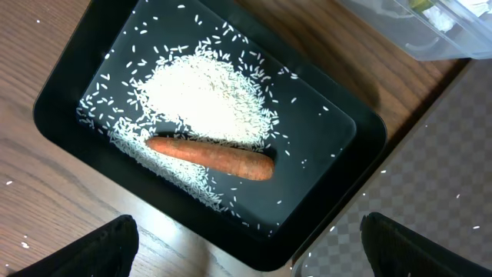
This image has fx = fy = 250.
### Give your best guess for how wide the carrot stick is.
about 2.4 centimeters

### depth of the carrot stick
about 24.1 centimeters

### I want to know how far the black tray is from the camera.
about 25.1 centimeters

### wondering how long the carrot stick is
about 13.0 centimeters

